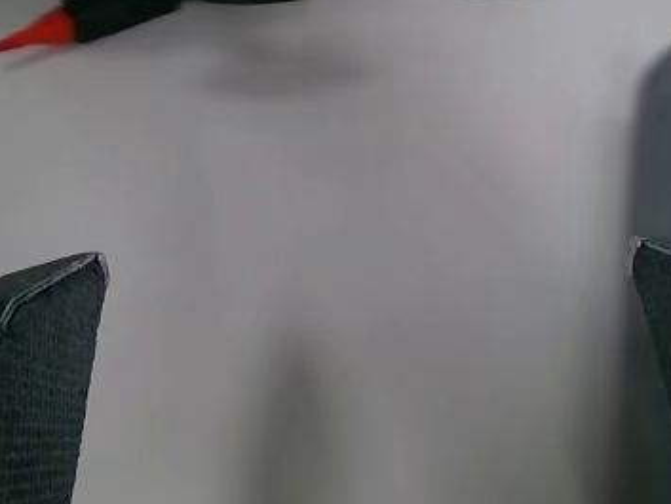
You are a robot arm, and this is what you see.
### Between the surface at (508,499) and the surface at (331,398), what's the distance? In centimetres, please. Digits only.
4.1

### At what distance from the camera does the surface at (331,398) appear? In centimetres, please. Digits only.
16.5

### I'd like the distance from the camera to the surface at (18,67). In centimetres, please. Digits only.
22.6

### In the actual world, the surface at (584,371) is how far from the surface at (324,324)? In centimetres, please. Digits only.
6.1

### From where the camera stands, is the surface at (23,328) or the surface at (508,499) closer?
surface at (23,328)

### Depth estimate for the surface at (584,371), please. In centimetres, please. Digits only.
17.6

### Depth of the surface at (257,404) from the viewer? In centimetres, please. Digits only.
16.2

